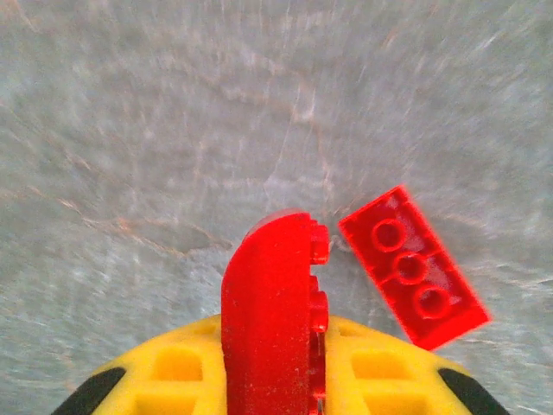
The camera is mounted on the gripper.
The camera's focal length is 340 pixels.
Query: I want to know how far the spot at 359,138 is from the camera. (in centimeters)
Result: 17.0 cm
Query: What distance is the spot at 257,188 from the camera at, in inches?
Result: 7.1 in
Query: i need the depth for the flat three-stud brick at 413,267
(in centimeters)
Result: 14.2 cm
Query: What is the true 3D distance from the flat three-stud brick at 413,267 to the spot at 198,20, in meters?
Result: 0.178 m
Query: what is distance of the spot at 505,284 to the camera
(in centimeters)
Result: 15.0 cm
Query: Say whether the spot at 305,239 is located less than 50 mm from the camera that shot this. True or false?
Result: False
